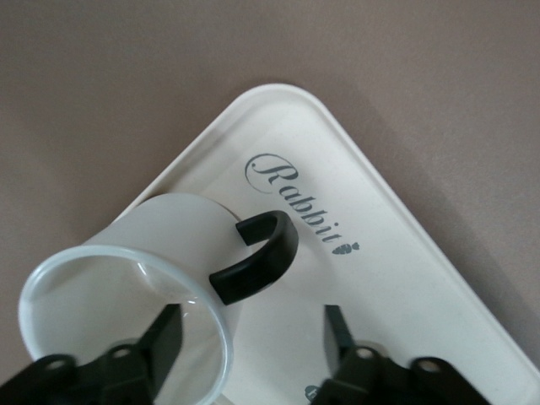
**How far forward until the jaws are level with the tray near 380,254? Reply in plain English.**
The tray near 380,254: 4.5 cm.

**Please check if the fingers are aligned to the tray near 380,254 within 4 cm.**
nope

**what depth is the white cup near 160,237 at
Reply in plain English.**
14.5 cm or so.

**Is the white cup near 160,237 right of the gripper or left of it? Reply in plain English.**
For the white cup near 160,237, it's left.

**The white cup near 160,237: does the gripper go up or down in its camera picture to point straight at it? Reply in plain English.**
Shift up.

